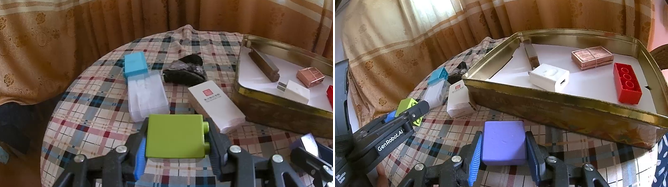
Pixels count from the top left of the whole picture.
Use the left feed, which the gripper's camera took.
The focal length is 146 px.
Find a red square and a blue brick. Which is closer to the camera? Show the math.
Red square: pixel (208, 92), depth ≈ 19.2 cm
Blue brick: pixel (135, 64), depth ≈ 23.9 cm
Comparison: 19.2 < 23.9
Closer: red square
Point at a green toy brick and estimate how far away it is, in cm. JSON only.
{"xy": [175, 136], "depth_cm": 9.2}
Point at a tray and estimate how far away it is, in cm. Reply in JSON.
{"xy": [289, 109], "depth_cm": 13.9}
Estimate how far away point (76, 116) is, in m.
0.179
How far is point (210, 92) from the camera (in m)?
0.191
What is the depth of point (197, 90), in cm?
19.4
